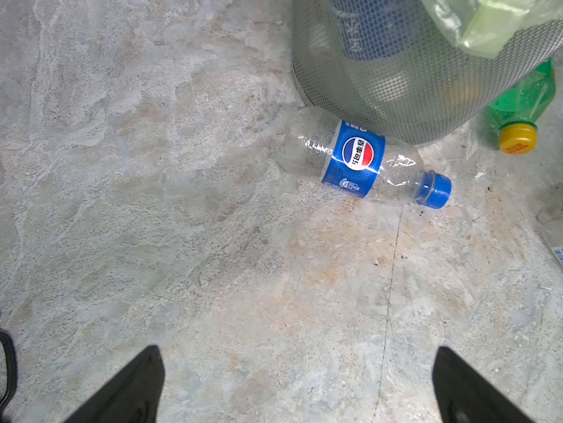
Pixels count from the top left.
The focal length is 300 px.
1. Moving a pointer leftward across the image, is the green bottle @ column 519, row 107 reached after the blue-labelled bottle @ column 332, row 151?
no
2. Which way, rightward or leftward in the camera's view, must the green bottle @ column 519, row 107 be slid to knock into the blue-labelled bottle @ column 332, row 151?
leftward
